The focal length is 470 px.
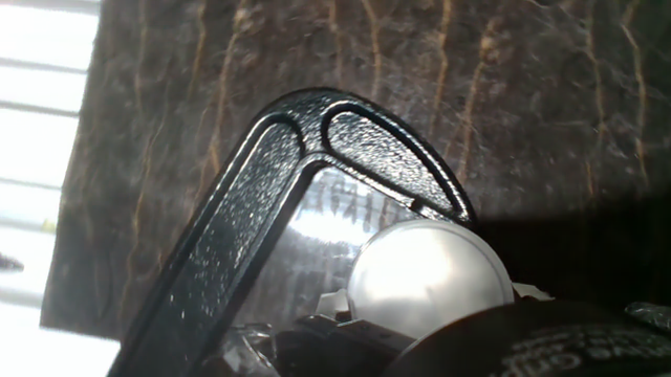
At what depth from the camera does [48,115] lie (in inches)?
11.72

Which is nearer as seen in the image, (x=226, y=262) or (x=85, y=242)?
(x=226, y=262)

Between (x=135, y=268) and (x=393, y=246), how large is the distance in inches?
6.87

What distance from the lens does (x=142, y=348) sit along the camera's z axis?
0.883ft

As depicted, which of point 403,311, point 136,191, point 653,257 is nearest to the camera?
point 403,311

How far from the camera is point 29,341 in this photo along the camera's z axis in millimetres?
288

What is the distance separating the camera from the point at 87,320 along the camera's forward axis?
0.935 feet

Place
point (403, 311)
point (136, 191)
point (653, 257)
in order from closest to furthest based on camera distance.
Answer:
point (403, 311) → point (653, 257) → point (136, 191)

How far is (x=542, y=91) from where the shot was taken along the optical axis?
10.49 inches

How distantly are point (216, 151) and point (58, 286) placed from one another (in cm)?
12.7

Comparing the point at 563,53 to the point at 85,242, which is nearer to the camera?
the point at 563,53

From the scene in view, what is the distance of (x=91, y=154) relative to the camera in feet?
0.96

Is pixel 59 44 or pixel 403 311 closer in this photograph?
pixel 403 311

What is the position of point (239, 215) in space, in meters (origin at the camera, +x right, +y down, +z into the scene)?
(-0.058, 0.013, 0.267)

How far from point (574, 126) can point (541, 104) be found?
21 millimetres

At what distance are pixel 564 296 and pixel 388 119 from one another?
0.447ft

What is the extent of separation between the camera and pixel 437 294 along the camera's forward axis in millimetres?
183

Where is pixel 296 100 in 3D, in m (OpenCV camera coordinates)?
(-0.026, -0.051, 0.266)

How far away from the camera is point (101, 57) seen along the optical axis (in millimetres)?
297

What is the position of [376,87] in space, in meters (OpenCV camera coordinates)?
(0.020, -0.061, 0.276)

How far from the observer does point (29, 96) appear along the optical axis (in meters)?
0.30

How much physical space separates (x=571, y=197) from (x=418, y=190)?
8.4 cm

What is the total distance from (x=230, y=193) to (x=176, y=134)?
5.4cm
